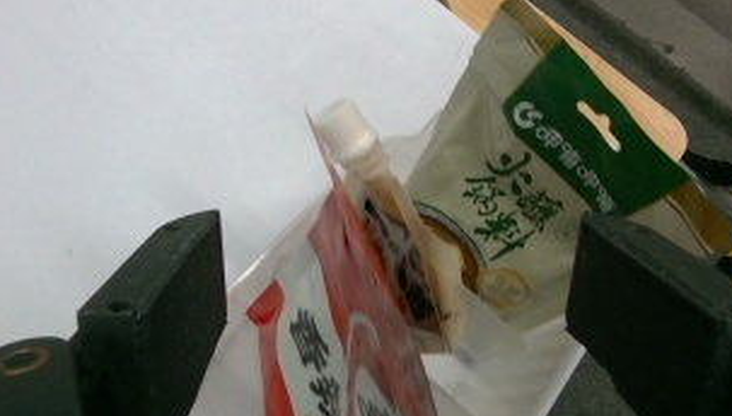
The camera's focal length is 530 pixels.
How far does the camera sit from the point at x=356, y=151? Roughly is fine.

18 cm

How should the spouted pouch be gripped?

Gently, without squeezing hard

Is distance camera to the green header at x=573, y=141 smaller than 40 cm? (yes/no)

Yes

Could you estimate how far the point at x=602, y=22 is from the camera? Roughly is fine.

135 cm

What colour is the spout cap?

White

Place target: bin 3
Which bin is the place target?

Bin 3

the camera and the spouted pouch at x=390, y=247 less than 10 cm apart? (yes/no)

No

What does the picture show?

Two black gripper fingers are positioned over a white container holding food packets, including a red and white one, a spouted pouch and a pale one with a green top.

